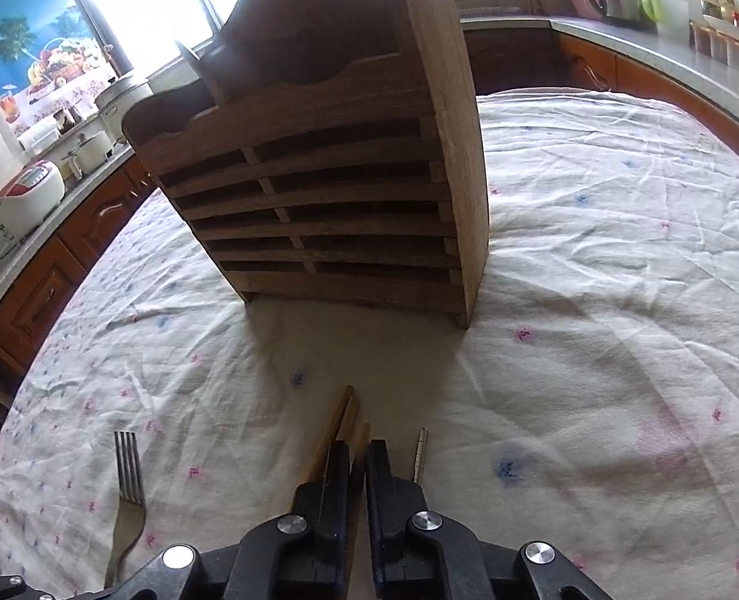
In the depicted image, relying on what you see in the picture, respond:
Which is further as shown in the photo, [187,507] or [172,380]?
[172,380]

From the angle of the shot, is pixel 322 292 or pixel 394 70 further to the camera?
pixel 322 292

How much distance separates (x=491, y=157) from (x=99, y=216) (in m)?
1.18

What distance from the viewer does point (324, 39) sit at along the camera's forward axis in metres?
0.11

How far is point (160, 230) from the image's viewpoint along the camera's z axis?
369mm

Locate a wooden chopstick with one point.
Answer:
(359, 487)

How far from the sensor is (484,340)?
154 millimetres

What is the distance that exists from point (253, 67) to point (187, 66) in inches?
84.33

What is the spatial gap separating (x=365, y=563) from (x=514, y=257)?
6.27 inches

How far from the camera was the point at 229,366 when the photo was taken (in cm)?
18.5

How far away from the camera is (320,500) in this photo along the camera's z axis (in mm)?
82

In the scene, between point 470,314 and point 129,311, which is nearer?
point 470,314

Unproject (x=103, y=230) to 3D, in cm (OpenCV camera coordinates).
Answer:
(-84.1, -26.0, 95.1)

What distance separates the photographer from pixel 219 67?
0.347 ft

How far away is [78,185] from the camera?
979 millimetres

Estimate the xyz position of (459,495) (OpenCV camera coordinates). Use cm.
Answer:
(3.2, 6.6, 11.2)

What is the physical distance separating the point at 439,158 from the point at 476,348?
0.08m

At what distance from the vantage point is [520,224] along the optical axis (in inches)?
7.94
